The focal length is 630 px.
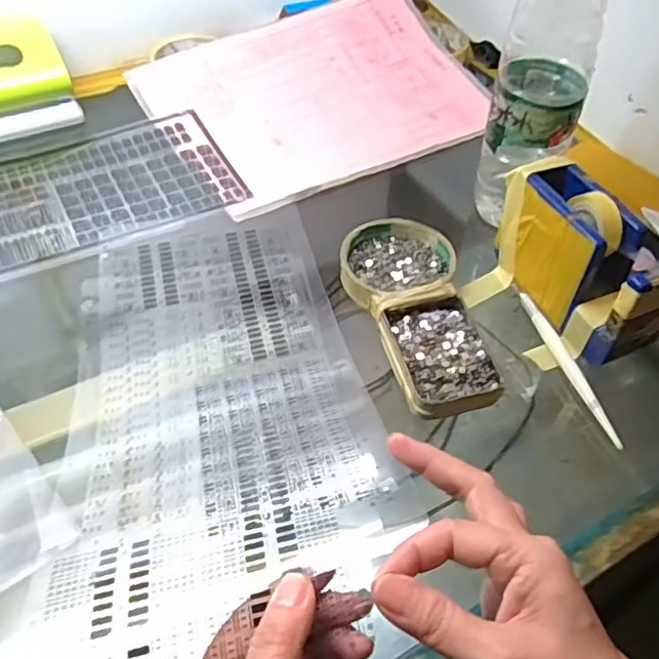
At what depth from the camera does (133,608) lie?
0.27 meters

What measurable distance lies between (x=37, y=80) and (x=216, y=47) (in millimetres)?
168

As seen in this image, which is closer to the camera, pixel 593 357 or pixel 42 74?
pixel 593 357

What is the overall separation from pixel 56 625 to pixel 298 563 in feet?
0.33

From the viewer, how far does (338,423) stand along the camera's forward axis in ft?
1.15

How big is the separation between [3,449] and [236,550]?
0.17 metres

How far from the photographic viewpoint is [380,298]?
436mm

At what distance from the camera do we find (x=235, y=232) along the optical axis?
0.51 metres

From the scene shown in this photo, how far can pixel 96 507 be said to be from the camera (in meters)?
0.32

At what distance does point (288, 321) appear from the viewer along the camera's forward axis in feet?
1.46

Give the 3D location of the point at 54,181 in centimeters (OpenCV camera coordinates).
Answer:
(-22.7, -12.1, 55.5)

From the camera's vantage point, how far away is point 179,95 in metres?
0.63

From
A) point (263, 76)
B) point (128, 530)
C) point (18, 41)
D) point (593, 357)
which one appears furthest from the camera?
point (263, 76)

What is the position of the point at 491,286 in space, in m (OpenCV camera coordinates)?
(0.127, -0.033, 0.481)

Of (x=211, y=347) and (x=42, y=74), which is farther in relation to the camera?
(x=42, y=74)

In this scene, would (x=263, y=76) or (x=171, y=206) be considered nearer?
(x=171, y=206)

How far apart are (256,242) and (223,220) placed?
1.48 inches

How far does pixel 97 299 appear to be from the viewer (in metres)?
0.46

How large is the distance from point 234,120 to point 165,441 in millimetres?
367

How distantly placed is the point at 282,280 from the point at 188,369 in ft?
0.34

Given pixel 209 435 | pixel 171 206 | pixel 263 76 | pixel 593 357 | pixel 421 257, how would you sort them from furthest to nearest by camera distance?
pixel 263 76
pixel 171 206
pixel 421 257
pixel 593 357
pixel 209 435

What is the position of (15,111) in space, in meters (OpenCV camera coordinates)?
(-0.277, -0.193, 0.600)

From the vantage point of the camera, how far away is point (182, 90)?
63.0 centimetres
